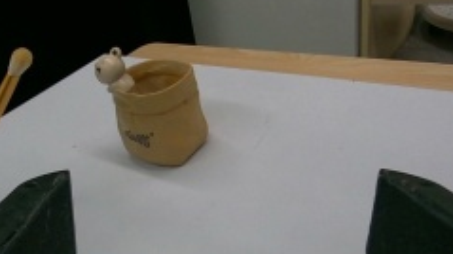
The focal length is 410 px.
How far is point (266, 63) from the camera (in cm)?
54.9
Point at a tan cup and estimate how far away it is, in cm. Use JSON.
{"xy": [162, 122], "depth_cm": 34.9}
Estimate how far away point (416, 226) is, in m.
0.083
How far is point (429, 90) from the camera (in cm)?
38.1
